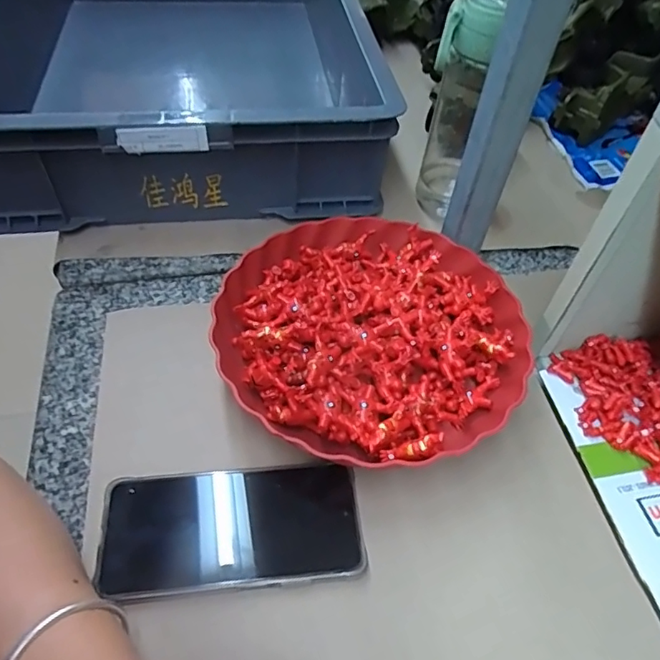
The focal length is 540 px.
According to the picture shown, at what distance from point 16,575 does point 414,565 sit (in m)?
0.23

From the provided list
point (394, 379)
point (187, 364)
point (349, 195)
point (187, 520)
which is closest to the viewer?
point (187, 520)

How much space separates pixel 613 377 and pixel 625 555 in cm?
13.6

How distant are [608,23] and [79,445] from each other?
2.509ft

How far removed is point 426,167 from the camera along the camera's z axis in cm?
59.4

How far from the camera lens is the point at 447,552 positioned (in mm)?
359

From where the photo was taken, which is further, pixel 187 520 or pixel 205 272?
pixel 205 272

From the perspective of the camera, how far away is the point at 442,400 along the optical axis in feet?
1.38

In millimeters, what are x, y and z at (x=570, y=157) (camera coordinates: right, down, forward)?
(304, -219, 683)

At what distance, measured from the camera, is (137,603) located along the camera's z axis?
1.060 ft

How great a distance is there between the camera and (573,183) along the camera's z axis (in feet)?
1.99

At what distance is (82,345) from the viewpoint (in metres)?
0.45

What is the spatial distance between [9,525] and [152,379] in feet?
0.59

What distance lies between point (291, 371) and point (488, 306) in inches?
7.13

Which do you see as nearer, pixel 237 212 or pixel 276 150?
pixel 276 150

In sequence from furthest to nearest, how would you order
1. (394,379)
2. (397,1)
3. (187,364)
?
1. (397,1)
2. (187,364)
3. (394,379)

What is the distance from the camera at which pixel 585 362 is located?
43.8 centimetres

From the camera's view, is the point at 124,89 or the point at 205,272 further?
the point at 124,89

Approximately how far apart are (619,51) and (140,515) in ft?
2.57

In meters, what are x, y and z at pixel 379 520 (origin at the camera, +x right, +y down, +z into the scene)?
(0.034, 0.130, 0.367)

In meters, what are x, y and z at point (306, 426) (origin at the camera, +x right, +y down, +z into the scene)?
(-0.017, 0.070, 0.392)

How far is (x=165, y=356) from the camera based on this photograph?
0.47 m

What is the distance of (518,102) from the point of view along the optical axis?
394 mm
